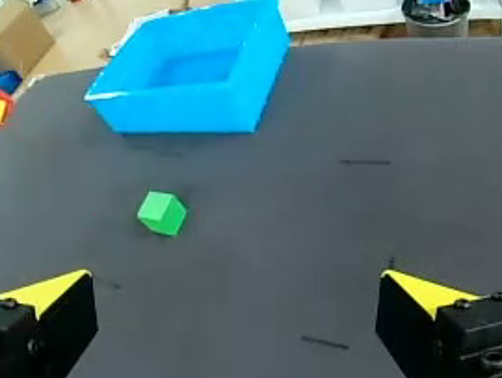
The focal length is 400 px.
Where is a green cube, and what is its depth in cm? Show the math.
Pixel: (160, 211)
Endpoints: (142, 204), (185, 222)
Span in the image = sqrt((185 - 142)^2 + (222 - 204)^2) = 47 px
Actual span ≈ 4.4 cm
Depth = focal length * actual span / span in the image = 400 * 4.4 / 47 = 37.4 cm
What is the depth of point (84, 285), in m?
0.10
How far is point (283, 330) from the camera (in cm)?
26.5
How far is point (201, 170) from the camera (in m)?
0.41
